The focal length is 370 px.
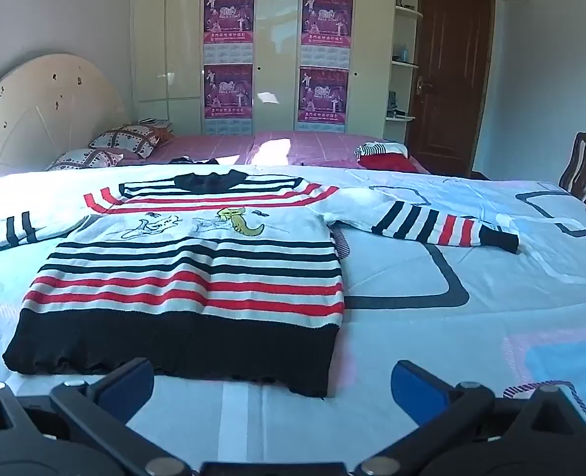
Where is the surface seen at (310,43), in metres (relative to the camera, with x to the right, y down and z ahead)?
(0.150, -1.540, 2.610)

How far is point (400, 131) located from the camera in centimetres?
329.7

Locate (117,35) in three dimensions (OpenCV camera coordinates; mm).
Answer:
(-1276, -1559, 2213)

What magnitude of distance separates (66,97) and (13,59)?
46.7 centimetres

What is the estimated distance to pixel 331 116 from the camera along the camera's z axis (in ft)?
9.553

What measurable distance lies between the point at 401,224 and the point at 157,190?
47.7 cm

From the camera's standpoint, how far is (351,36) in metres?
2.583

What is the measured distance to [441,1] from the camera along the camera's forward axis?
2.764 m

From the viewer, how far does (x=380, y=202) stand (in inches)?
27.41

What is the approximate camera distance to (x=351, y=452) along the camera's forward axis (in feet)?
0.813

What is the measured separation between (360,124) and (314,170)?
2317mm

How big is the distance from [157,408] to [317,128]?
9.523 feet

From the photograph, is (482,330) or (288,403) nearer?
(288,403)

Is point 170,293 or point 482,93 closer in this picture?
point 170,293

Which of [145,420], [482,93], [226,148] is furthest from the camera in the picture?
[482,93]

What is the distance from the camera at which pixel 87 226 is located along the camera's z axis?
552mm

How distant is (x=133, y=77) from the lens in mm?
2616

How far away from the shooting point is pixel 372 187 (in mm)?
789

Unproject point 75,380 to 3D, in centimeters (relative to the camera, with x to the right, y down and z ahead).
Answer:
(-20.8, 13.2, 28.6)

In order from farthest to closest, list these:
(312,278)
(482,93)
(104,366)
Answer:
(482,93) > (312,278) > (104,366)

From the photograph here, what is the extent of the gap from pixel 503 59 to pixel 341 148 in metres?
2.389

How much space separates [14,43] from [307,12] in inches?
81.93
